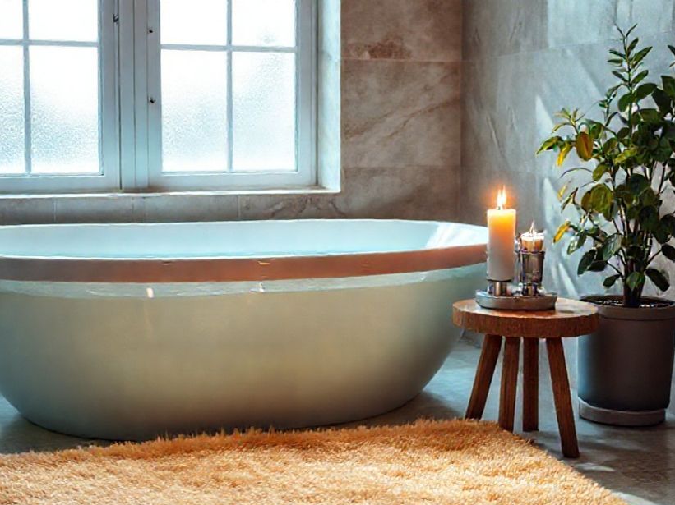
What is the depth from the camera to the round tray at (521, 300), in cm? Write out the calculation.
Edge pixels: (475, 300), (557, 300)
Actual span across the view ~ 21.5 cm
Apparent span = 557 - 475 = 82 px
Focal length ~ 1160 px
Distance = focal length * actual span / apparent span = 1160 * 21.5 / 82 = 304.1 cm
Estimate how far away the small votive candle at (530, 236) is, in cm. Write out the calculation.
Edge pixels: (533, 221), (533, 253)
Actual span across the view ~ 8.4 cm
Apparent span = 253 - 221 = 32 px
Distance = focal length * actual span / apparent span = 1160 * 8.4 / 32 = 304.5 cm
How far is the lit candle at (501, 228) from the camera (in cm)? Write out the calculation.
Edge pixels: (502, 186), (502, 282)
Actual span across the view ~ 25.6 cm
Apparent span = 282 - 186 = 96 px
Distance = focal length * actual span / apparent span = 1160 * 25.6 / 96 = 309.3 cm
